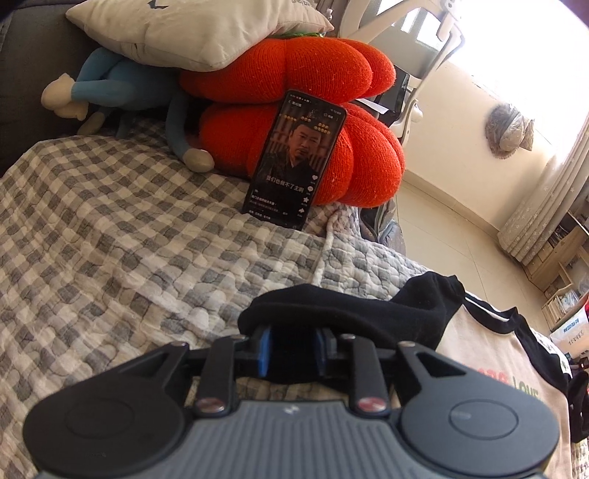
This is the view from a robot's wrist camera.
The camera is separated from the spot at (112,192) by 0.267 metres.
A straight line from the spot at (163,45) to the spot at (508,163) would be 2.421 metres long.
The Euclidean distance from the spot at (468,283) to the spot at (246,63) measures 1.424 metres.
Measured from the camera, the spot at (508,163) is 1.612 metres away.
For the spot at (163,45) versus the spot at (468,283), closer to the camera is the spot at (163,45).
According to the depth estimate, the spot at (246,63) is 0.281 metres from the camera.
